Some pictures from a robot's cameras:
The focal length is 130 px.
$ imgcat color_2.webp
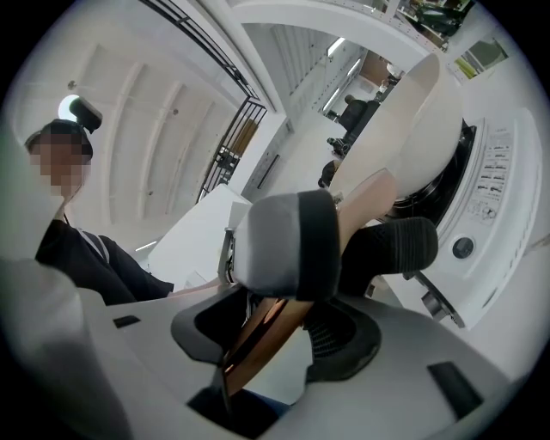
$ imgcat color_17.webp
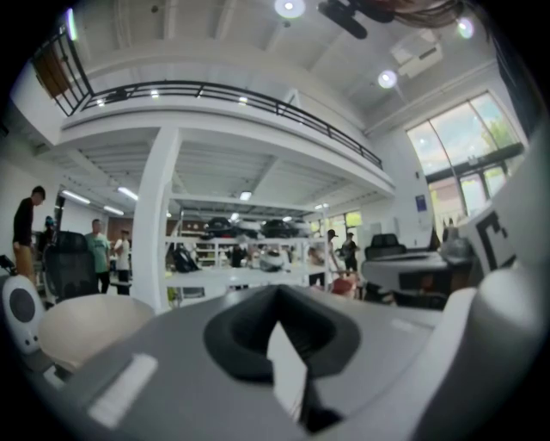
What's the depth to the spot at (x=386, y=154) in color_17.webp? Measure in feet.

about 10.9 feet

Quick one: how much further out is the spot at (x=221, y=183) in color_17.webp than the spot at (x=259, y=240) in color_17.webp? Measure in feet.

about 5.4 feet

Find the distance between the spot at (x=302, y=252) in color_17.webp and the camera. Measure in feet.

about 6.6 feet

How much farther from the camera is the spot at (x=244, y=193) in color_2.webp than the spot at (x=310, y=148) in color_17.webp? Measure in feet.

5.5 feet

